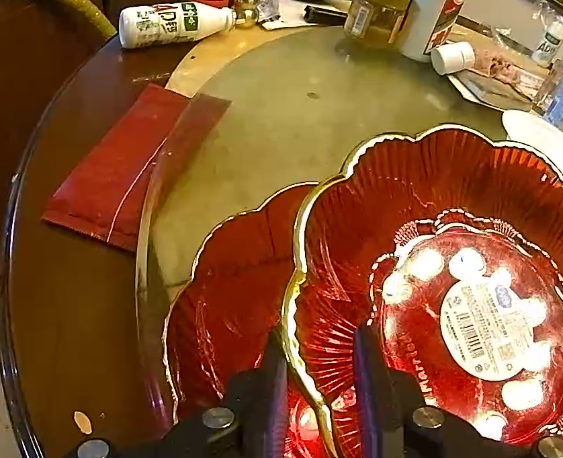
Please tell me the depth of the spot at (438, 122) as seen from the camera. (Unit: meters) A rough figure will do. Approximately 0.45 m.
How far is the spot at (29, 23) beyond the white label at (484, 327) as seen from the camera? (Unit: meters) A rough figure will do. Approximately 0.69 m.
What's the depth to the round table at (289, 112)? (Unit: meters) A rough figure will do. Approximately 0.39 m.
How far is the spot at (113, 21) from me, looking through this camera? (Unit: meters) A rough figure will do. Approximately 1.18 m.
Please compute the straight-line distance between the round table at (289, 112) and the white label at (484, 327). (Unit: meters) A rough figure will do. Approximately 0.30 m.
How far away does the spot at (89, 360) sit from the point where this was shot? (Unit: meters) A rough figure will do. Approximately 0.21 m.
Is the spot at (263, 393) at a shallower depth than the spot at (361, 162)? Yep.
